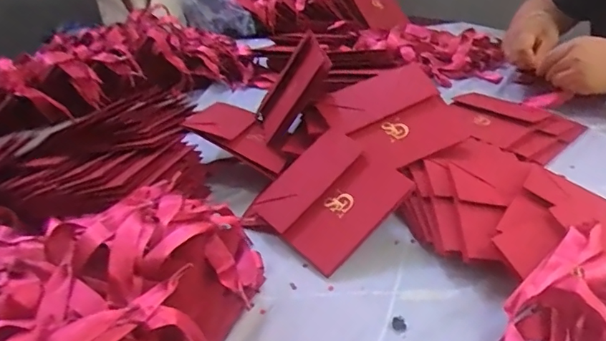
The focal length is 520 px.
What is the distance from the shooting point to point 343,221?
1.859 ft

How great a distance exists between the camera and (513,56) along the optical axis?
0.869m

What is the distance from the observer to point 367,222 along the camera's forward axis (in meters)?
0.557

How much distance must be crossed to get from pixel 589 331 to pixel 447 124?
321 millimetres

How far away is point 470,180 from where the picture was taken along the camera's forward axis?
58.2 centimetres

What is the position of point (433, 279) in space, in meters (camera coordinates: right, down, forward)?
(0.134, 0.112, 0.528)

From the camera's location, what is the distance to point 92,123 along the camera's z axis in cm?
62.6

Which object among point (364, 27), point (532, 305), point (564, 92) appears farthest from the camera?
point (364, 27)

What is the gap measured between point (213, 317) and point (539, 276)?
0.292 meters

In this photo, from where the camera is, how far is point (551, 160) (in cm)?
69.8

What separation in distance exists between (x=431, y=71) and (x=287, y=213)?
0.503m

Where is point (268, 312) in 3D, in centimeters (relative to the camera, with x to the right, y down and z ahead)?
(-3.4, 14.0, 50.8)

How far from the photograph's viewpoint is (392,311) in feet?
1.623

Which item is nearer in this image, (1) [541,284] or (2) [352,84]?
(1) [541,284]

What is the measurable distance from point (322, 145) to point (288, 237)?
4.89 inches

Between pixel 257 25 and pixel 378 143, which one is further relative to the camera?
pixel 257 25

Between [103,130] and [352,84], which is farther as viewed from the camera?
[352,84]

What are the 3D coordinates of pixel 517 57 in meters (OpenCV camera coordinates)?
(0.359, -0.189, 0.864)

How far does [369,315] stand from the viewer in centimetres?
49.3

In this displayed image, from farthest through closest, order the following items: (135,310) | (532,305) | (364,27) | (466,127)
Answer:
(364,27) > (466,127) > (532,305) > (135,310)

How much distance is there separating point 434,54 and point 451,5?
2.022 ft

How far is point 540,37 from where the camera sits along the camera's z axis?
0.853m

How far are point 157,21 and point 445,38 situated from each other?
22.64 inches
